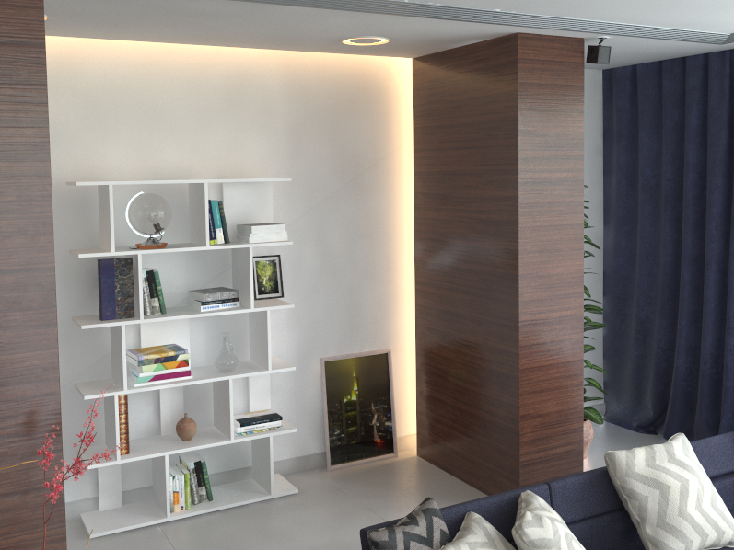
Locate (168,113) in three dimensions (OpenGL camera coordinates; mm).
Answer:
(-1103, 897, -4470)

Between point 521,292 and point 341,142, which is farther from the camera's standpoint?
point 341,142

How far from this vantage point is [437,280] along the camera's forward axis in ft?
16.3

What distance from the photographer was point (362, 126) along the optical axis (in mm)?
5052

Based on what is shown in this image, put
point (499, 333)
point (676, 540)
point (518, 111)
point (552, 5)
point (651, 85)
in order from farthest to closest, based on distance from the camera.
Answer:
point (651, 85) → point (499, 333) → point (518, 111) → point (552, 5) → point (676, 540)

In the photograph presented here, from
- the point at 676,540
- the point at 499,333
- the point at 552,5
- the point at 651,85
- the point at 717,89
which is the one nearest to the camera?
the point at 676,540

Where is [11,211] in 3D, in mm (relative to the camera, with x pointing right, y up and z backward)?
(-626, 112, -1432)

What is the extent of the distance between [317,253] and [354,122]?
33.3 inches

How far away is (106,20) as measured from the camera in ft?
12.0

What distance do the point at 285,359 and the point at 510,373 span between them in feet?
4.55

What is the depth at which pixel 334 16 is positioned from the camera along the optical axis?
11.9ft

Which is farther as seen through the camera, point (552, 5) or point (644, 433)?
point (644, 433)

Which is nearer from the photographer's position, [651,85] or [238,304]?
[238,304]

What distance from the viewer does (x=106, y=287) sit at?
4193mm

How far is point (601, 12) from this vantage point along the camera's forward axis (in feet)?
11.9

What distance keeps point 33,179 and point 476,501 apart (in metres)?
2.18

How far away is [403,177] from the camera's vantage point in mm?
5234

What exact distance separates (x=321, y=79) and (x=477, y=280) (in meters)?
1.54

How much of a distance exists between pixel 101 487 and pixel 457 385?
81.5 inches

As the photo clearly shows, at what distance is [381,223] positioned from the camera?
5192 mm

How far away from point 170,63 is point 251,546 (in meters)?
2.59

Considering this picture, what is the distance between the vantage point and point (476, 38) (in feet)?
14.1

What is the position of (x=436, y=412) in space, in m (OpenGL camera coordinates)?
(0.43, -0.85, -5.10)
